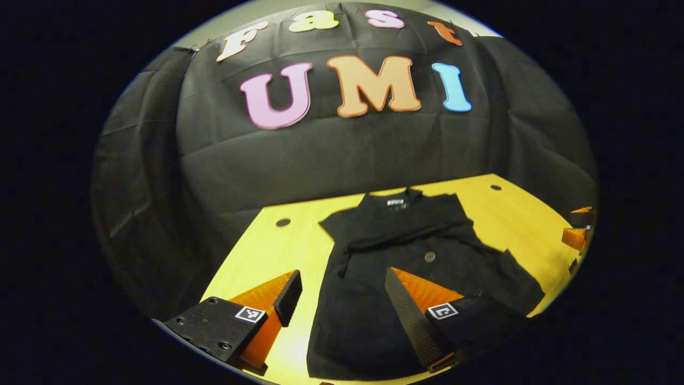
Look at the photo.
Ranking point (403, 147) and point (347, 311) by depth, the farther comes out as point (403, 147).
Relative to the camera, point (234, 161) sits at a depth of 58.3 cm.
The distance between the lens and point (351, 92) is 50.6 cm.
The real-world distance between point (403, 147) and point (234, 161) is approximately 68.5 cm.
